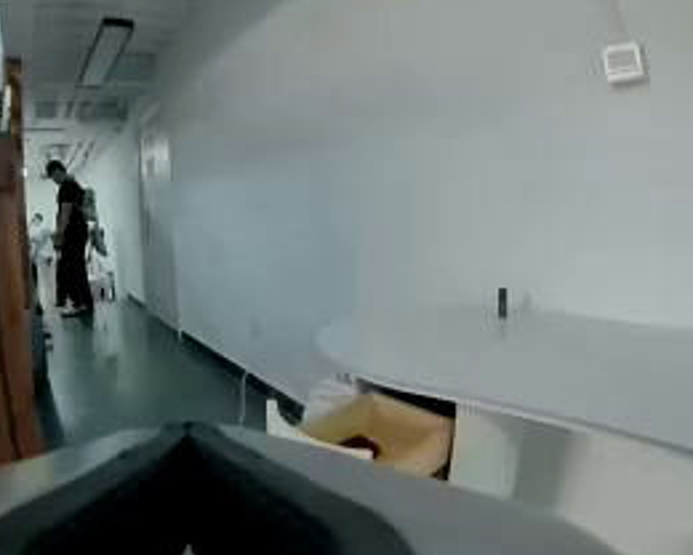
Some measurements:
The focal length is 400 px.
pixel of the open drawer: (387, 436)
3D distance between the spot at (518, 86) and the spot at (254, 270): 1.58 meters
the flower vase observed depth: flower vase not found
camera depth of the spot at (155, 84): 3.02 meters
